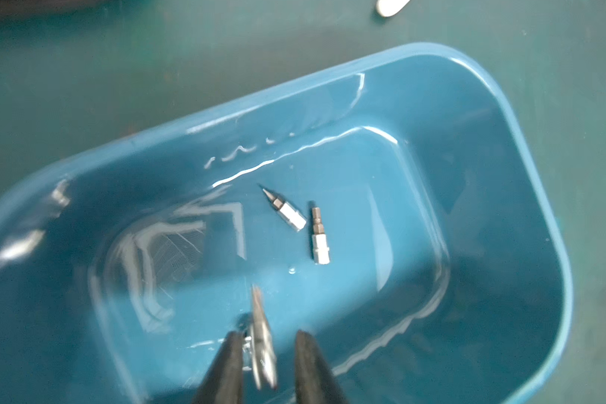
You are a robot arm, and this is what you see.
<question>The blue storage box at column 111, row 263 is how far from the camera? Answer in a sentence.</question>
<answer>It's 13.8 centimetres away.</answer>
<question>Which direction, left or right, aligns the end effector with the blue storage box at column 111, row 263? Tell me briefly.</question>
<answer>Left, that's it.</answer>
